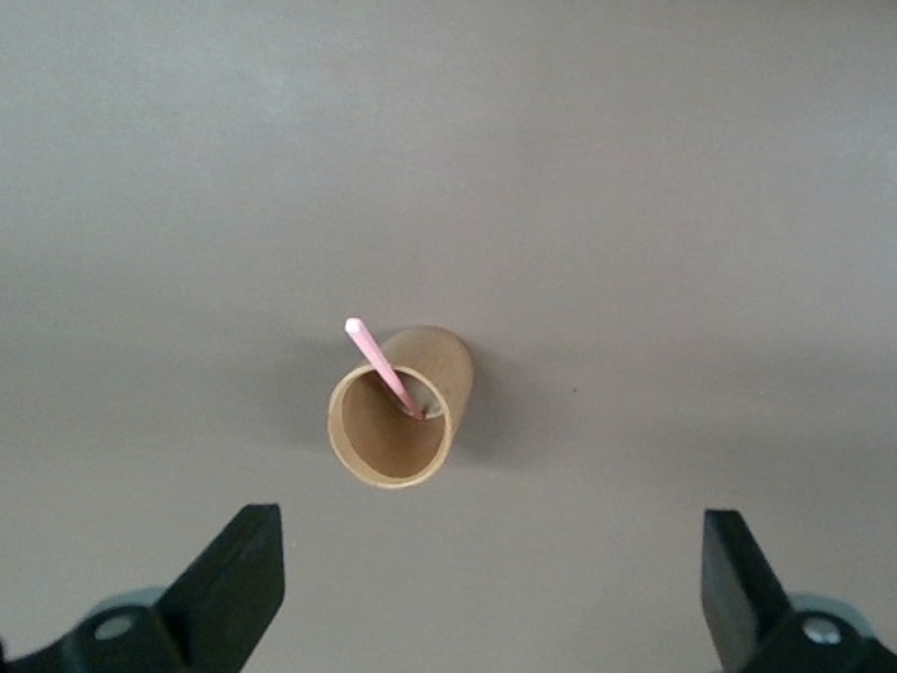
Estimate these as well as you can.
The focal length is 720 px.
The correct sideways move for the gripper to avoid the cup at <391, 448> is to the right.
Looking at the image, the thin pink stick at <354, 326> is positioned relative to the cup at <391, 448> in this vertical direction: up.
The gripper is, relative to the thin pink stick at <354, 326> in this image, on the right.
